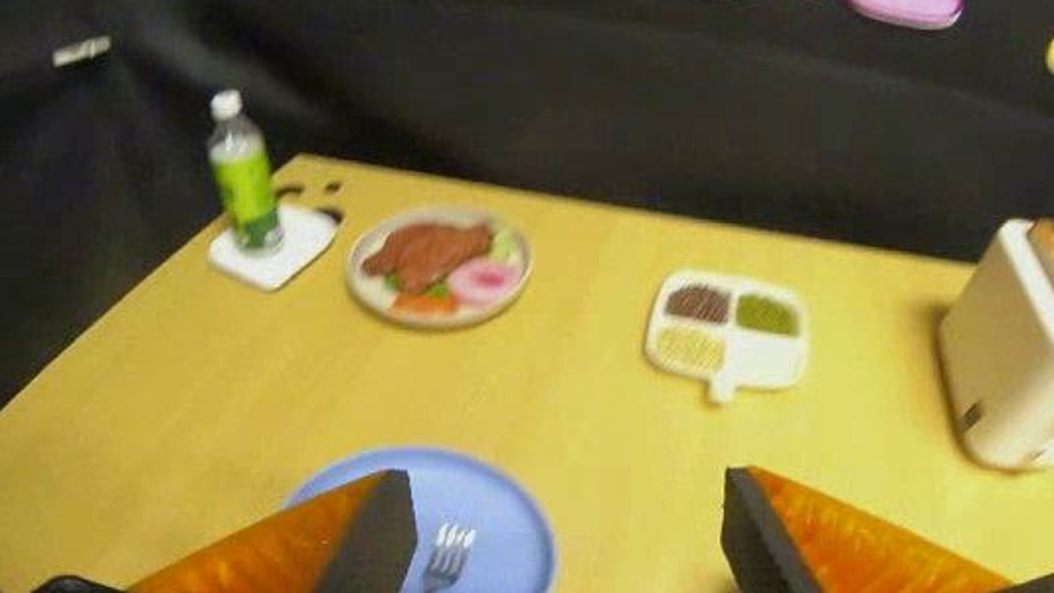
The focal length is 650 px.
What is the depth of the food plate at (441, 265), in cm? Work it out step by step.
Actual span: about 20.9 cm
Edges: (347, 268), (530, 268)
Span in pixels = 530 - 347 = 183 px
Distance = focal length * actual span / span in pixels = 650 * 20.9 / 183 = 74.2 cm
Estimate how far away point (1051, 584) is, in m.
0.06
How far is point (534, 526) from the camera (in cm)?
42.5
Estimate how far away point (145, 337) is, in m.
0.57
